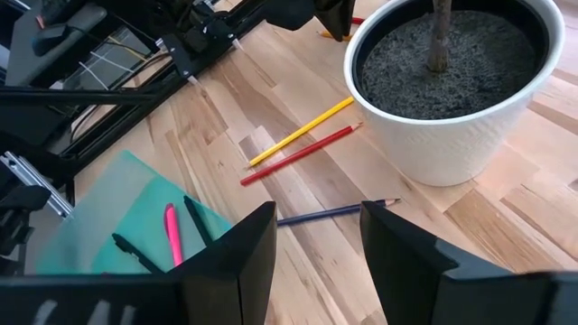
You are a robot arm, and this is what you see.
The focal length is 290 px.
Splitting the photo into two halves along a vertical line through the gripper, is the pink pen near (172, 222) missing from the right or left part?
Right
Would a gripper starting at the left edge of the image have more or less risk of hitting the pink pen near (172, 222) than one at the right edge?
More
